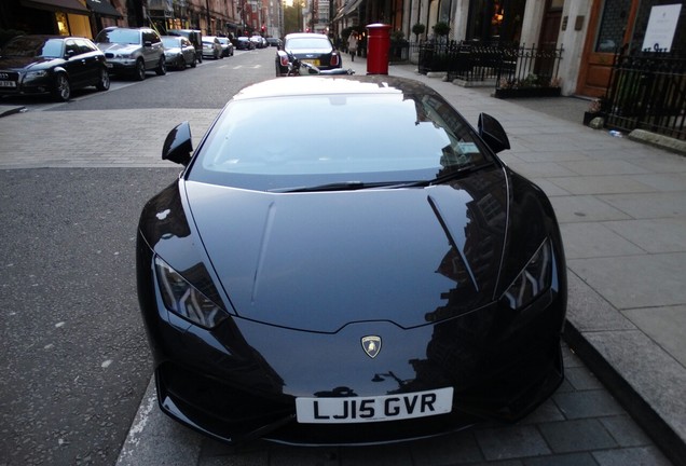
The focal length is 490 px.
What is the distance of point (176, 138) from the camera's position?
317 cm

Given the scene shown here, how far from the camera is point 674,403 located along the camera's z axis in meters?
2.12

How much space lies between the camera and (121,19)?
32.9 m

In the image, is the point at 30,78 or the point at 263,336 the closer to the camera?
the point at 263,336

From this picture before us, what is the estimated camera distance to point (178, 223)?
229cm

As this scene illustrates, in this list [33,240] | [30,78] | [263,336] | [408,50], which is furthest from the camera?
[408,50]

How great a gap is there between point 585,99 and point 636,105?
13.1ft

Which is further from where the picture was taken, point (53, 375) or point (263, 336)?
point (53, 375)

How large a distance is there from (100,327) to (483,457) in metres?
2.29

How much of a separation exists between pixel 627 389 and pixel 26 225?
4.88 m

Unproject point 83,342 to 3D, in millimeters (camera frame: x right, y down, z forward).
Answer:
(-1498, 632, 2818)

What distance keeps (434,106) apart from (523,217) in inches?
49.3

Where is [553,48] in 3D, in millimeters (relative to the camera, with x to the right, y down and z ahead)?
(5574, -4890, 12898)

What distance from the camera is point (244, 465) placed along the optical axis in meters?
1.96

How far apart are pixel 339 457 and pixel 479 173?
1.62 metres

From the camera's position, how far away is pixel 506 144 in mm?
3195

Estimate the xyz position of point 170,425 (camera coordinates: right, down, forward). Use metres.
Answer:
(-0.77, 0.86, 2.19)

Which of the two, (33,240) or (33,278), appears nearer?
(33,278)

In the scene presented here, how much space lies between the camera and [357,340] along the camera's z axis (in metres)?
1.68

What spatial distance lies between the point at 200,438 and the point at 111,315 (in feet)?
4.45

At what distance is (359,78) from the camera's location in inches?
145

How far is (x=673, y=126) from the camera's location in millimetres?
6977

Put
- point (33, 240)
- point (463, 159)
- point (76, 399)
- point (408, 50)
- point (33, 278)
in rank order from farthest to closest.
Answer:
point (408, 50), point (33, 240), point (33, 278), point (463, 159), point (76, 399)
